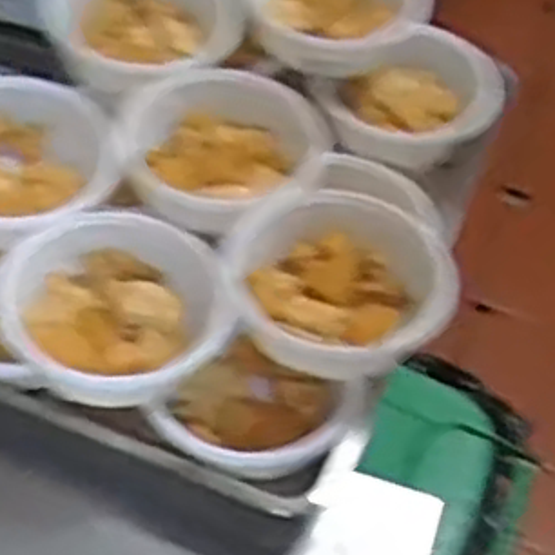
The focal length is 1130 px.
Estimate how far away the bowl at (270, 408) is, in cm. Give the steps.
Opposite edges: (143, 414), (370, 388)
Physical span ≈ 17.6 cm
Apparent span = √((370 − 143)² + (414 − 388)²) = 228 px
Distance from the camera = focal length × physical span / apparent span = 1130 × 17.6 / 228 = 87.2 cm
